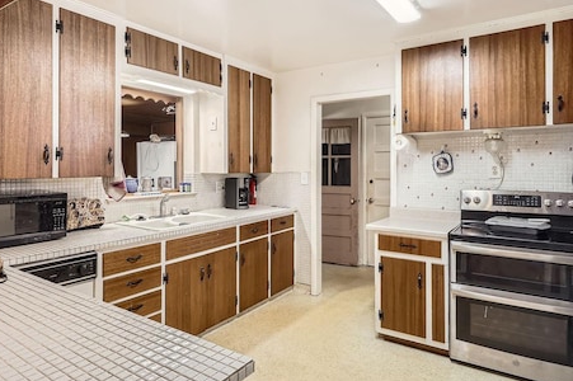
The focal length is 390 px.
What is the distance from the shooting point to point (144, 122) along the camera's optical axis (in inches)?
135

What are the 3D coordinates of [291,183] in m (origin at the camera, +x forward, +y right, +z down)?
(4.24, 0.05, -0.08)

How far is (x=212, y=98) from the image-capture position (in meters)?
3.65

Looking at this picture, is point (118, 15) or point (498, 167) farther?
point (498, 167)

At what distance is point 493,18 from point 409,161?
1261 mm

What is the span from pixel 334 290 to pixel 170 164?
7.22 feet

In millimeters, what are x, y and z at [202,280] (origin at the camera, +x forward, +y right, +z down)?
(3009, -651, 686)

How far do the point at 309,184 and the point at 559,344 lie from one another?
7.83ft

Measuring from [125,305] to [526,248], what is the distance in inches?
99.6

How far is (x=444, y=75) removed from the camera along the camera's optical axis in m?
3.10

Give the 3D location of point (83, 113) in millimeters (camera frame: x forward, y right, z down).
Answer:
(2388, -1298, -493)

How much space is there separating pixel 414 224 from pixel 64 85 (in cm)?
270

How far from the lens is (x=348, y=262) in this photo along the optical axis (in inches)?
211

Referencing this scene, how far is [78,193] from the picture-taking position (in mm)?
2687

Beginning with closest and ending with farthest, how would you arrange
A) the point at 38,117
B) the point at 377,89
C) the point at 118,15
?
the point at 38,117 < the point at 118,15 < the point at 377,89

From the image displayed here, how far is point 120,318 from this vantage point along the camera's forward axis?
1.18 meters

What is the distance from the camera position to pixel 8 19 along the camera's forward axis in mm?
1988

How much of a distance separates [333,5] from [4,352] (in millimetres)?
2453

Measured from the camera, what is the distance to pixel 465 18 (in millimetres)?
2804

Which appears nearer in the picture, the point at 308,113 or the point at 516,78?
the point at 516,78

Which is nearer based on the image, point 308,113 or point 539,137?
point 539,137

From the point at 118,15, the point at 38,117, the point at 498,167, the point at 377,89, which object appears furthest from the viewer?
the point at 377,89

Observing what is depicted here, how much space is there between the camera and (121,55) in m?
2.62
